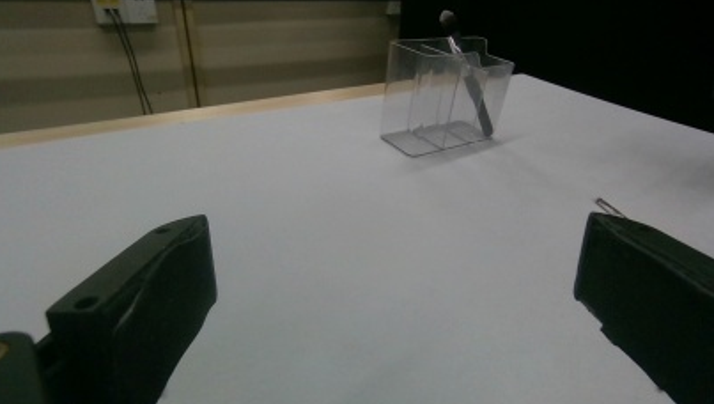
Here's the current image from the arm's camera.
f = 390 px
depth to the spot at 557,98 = 0.599 meters
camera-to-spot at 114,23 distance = 1.168 meters
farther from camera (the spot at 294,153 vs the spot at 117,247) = the spot at 294,153
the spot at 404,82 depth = 0.365 meters
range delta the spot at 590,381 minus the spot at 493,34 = -0.908 meters
